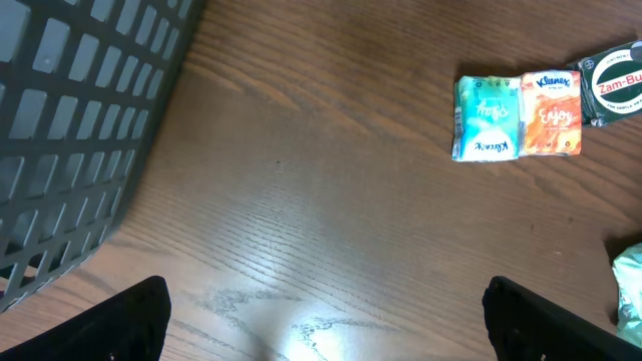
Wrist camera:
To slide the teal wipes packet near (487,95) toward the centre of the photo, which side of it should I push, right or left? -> Right.
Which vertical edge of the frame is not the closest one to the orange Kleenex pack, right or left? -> Left.
